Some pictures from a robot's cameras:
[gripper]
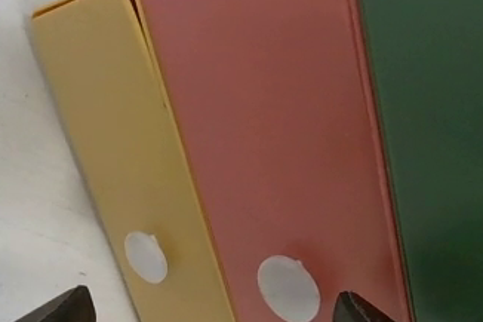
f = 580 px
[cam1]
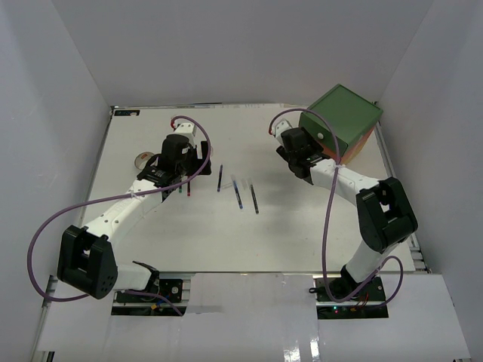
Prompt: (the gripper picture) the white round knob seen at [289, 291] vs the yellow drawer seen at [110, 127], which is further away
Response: Of the pair the white round knob seen at [289, 291] and the yellow drawer seen at [110, 127], the one farther out is the yellow drawer.

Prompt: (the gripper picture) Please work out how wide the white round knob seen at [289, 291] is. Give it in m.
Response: The estimated width of the white round knob seen at [289, 291] is 0.022 m.

